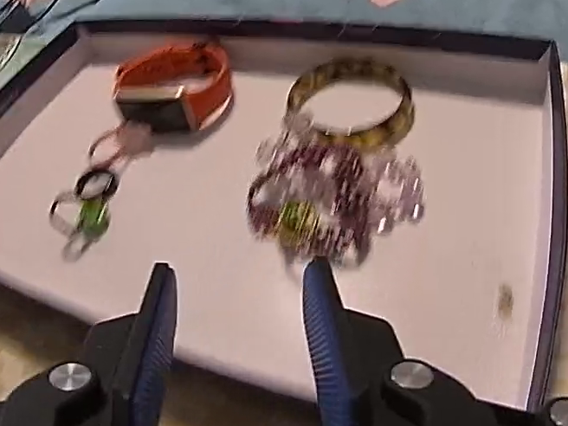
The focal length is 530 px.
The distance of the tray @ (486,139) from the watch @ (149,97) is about 165 millimeters.
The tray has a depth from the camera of 225 millimeters.
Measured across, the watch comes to 63 millimeters.
